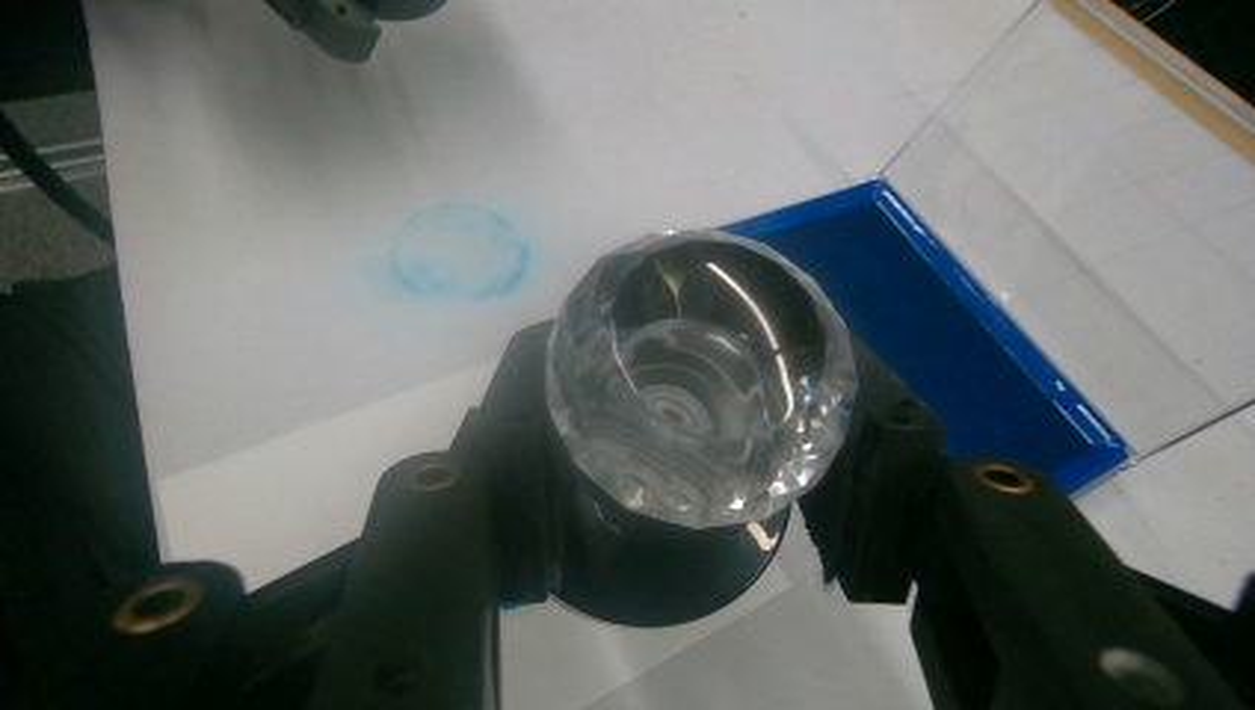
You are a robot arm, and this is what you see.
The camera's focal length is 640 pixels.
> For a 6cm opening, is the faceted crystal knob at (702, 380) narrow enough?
Yes.
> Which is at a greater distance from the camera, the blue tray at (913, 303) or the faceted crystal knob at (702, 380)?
The blue tray.
